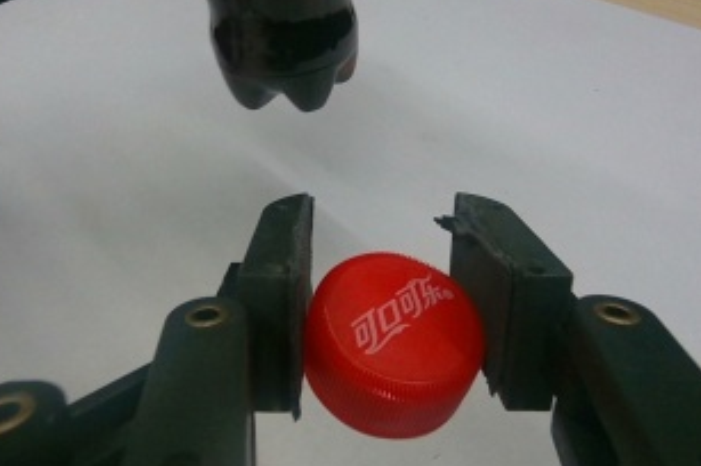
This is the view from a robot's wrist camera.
In the real world, how wide is the red bottle cap?
Answer:
About 2.8 cm, judging by the image.
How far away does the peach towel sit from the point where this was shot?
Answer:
No peach towel in view, so I can't say.
